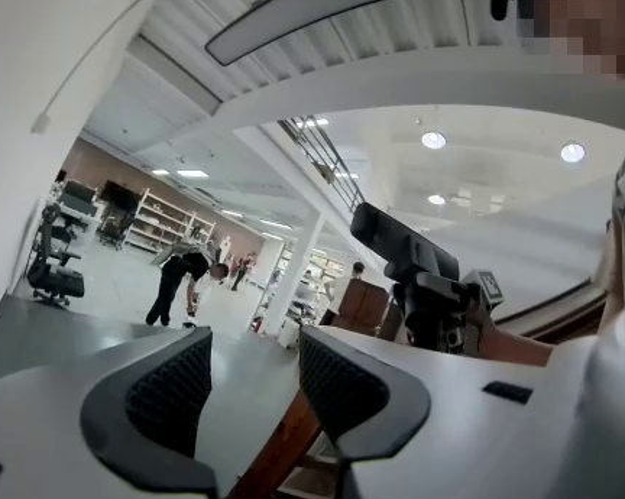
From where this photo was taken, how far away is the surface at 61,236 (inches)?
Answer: 60.7in
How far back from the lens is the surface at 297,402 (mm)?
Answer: 839mm
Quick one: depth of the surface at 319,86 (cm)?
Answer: 130.3cm
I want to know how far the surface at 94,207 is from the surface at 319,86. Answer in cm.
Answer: 465.4cm
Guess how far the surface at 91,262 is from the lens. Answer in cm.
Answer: 290.2cm
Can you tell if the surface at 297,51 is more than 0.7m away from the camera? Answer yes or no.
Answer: yes
